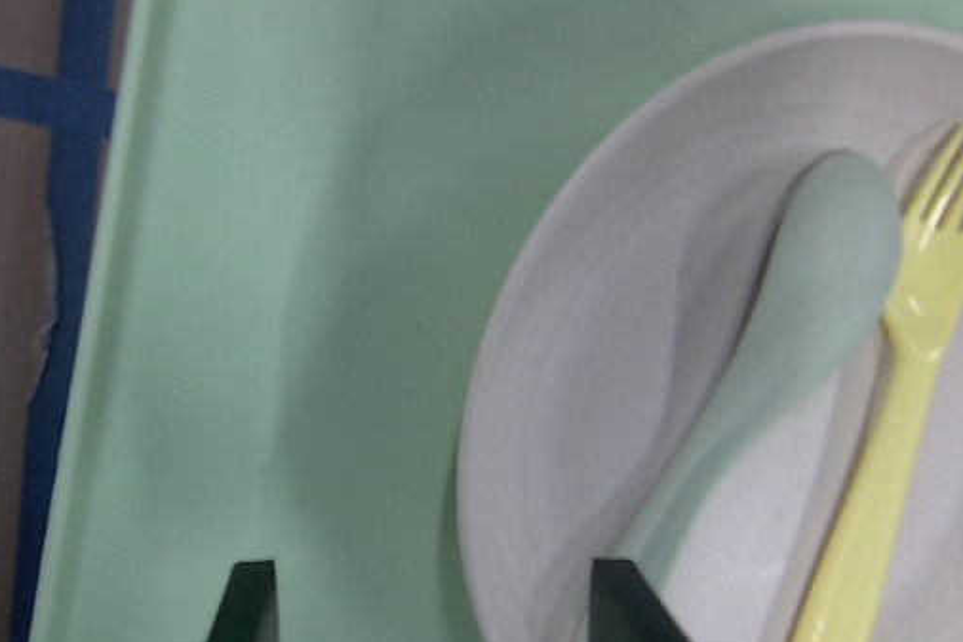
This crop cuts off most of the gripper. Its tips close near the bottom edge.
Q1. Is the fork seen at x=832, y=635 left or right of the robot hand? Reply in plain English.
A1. In the photo, the fork seen at x=832, y=635 is found to the right of the gripper.

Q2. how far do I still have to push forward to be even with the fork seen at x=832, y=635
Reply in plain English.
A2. Looking down the gripper's axis, the fingertips are behind the fork seen at x=832, y=635 by 8.0 cm.

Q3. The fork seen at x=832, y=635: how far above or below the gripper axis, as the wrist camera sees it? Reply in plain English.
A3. Relative to where the jaws point in the wrist view, the fork seen at x=832, y=635 is 4.1 cm down.

